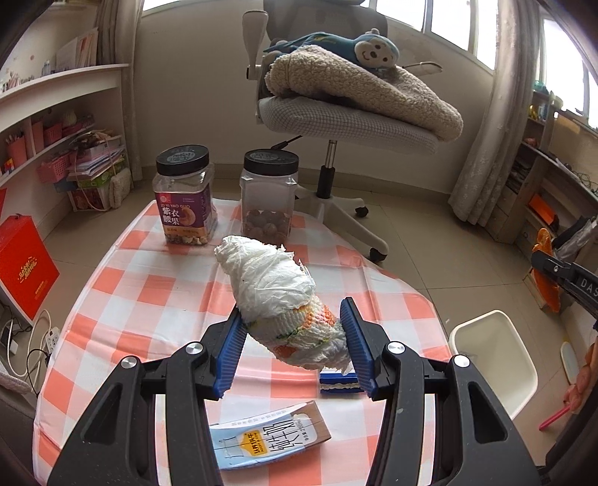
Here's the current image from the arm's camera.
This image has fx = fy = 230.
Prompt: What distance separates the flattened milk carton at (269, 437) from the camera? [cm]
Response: 16.4 cm.

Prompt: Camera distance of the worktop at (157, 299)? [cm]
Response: 30.3 cm.

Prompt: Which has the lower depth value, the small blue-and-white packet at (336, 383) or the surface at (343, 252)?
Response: The small blue-and-white packet at (336, 383).

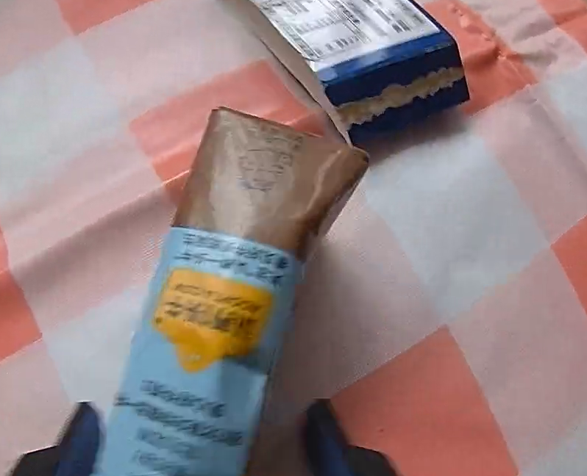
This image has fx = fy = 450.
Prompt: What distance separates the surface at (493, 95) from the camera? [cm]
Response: 16.7 cm.

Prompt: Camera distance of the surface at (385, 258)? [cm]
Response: 13.8 cm.

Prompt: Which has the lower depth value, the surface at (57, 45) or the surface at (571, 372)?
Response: The surface at (571, 372).

